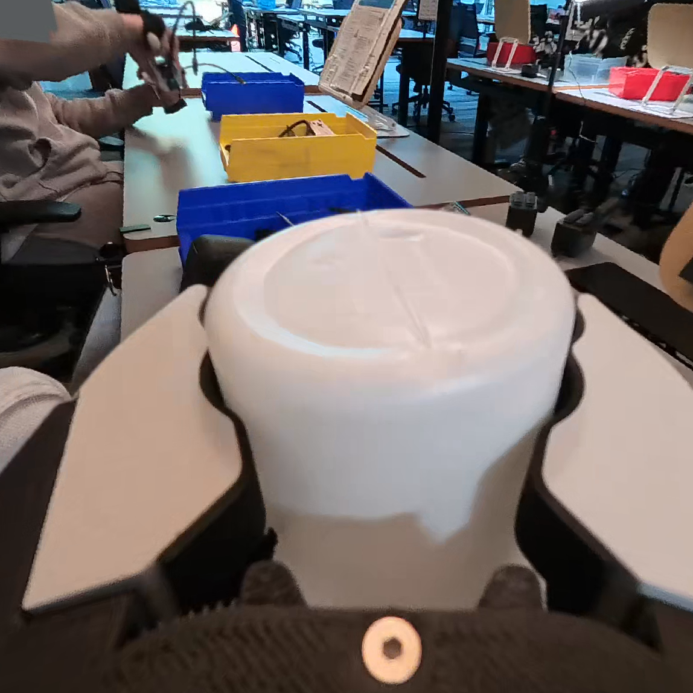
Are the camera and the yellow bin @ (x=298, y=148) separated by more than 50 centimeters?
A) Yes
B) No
A
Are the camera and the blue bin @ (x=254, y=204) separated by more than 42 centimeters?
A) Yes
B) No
A
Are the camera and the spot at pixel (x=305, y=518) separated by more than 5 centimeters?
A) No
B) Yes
B
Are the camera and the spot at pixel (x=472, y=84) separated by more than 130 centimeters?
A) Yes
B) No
A
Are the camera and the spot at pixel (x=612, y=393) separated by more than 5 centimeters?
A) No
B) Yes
B
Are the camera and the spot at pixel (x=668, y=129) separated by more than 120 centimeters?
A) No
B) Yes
B
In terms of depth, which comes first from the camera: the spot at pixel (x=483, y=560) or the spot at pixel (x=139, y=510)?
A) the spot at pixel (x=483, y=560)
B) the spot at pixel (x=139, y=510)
B
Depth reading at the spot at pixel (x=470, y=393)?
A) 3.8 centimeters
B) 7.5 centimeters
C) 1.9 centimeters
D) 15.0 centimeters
B
